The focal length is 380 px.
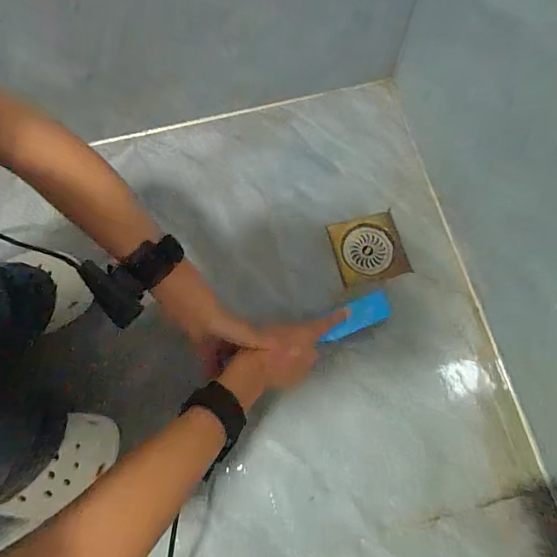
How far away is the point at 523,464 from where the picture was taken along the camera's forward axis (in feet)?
1.479

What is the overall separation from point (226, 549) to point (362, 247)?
1.397 feet

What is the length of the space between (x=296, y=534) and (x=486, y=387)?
11.59 inches

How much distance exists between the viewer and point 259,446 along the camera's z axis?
18.71 inches

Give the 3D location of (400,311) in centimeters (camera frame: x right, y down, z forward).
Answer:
(16.7, 4.5, 51.8)

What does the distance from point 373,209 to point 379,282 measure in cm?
11.6

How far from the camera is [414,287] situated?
0.533m

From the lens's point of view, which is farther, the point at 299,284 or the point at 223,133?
the point at 223,133

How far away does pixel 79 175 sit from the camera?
312mm

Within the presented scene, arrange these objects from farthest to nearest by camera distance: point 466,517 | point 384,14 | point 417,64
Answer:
point 417,64, point 384,14, point 466,517

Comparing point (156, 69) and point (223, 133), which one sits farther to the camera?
point (223, 133)

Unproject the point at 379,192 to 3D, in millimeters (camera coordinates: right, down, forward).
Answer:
(157, -132, 583)

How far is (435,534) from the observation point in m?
0.445

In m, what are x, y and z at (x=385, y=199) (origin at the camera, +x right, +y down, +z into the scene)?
(0.165, -0.122, 0.580)

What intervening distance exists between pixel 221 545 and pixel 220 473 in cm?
7.8

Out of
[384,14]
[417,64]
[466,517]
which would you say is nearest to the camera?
[466,517]

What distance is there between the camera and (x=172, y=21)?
46.1 cm

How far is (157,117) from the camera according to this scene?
58.1cm

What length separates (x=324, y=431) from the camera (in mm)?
483

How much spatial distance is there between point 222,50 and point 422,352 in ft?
1.590

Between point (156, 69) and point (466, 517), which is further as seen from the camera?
point (156, 69)

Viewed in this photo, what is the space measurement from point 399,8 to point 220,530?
708 mm

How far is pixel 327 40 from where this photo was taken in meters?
0.537
